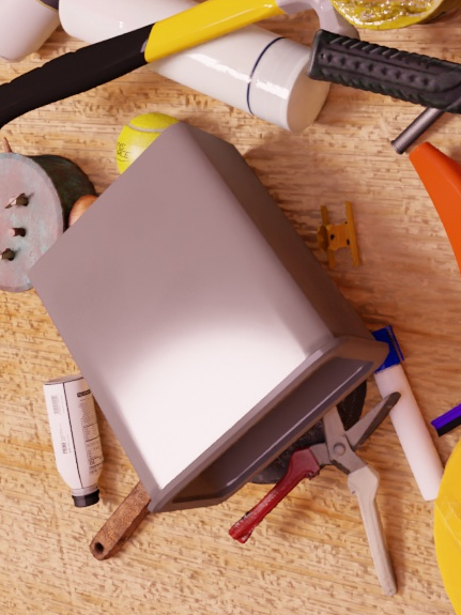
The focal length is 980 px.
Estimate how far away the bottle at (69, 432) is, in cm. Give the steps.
Edge pixels: (66, 377), (87, 506)
Actual size ≈ 11.8 cm
Apparent size = √((87 − 66)² + (506 − 377)²) = 131 px
Depth = focal length × actual size / apparent size = 980 × 11.8 / 131 = 88.3 cm
